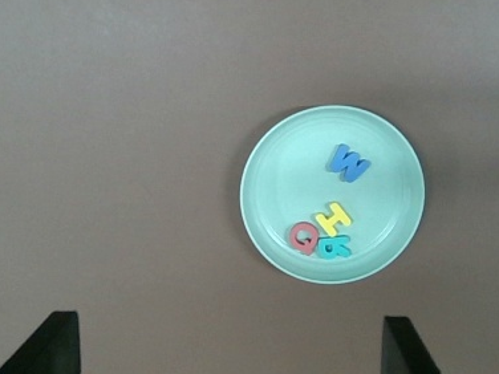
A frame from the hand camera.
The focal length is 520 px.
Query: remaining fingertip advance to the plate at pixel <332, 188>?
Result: 41.7 centimetres
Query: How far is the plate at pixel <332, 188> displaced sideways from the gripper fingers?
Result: 8.6 centimetres to the right
